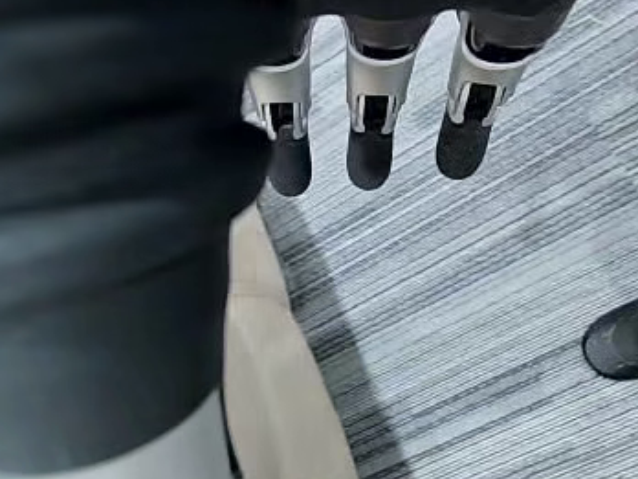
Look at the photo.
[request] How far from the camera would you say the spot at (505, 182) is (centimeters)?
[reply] 59.6 cm.
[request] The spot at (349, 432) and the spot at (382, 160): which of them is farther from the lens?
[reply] The spot at (349, 432).
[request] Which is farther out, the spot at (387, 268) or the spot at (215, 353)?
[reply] The spot at (387, 268).
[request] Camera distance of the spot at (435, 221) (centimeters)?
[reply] 62.1 cm.
